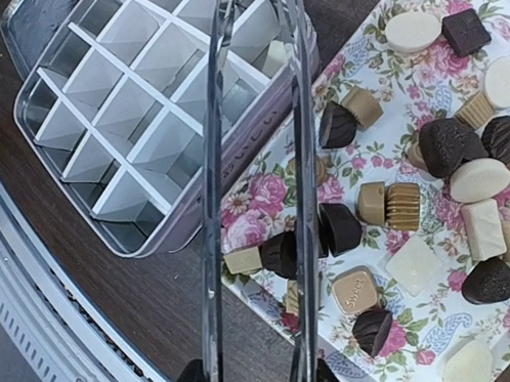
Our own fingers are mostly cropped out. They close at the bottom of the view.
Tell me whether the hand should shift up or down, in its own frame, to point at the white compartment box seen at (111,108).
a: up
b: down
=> a
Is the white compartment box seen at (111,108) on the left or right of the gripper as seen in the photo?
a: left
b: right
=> a
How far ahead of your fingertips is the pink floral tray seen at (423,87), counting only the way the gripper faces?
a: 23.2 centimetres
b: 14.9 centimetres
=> b
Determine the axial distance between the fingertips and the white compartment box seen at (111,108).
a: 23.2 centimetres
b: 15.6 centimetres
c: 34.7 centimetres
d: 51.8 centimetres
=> b
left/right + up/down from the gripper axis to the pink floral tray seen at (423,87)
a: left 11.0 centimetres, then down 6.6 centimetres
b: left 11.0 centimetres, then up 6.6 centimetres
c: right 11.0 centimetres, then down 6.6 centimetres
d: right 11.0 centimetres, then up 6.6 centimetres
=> d
